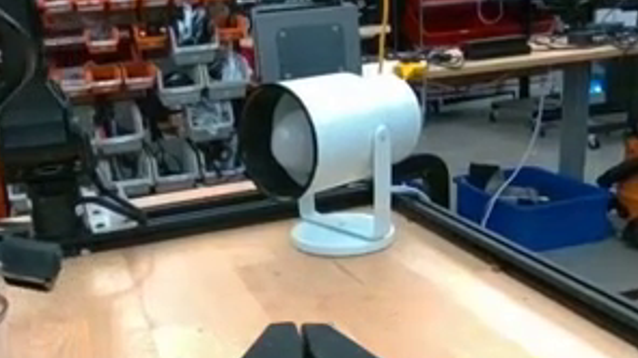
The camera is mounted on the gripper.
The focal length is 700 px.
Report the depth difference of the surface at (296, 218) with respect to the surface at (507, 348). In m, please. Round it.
0.28 m
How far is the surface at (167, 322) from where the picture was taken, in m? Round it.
0.54 m
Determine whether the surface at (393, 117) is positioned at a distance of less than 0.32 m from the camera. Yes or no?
no
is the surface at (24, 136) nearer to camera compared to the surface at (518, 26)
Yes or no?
yes
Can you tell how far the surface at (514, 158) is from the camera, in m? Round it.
3.54 m
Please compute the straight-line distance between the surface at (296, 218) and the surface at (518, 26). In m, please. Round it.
3.17 m
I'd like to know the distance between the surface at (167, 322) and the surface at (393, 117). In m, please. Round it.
0.28 m
